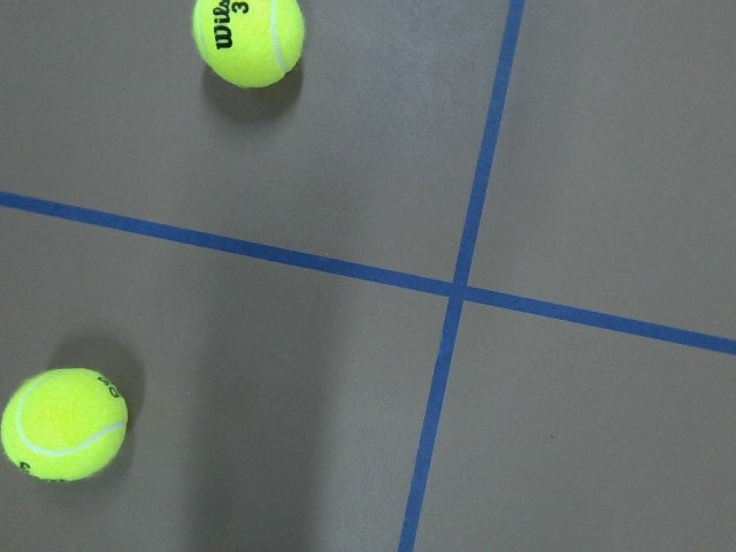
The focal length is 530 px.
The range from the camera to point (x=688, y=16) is 367 mm.
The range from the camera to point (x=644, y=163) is 365 mm.
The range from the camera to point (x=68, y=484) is 363 mm.
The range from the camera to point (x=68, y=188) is 368 mm.
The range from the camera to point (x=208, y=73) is 370 mm.
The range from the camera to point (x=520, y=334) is 363 mm.
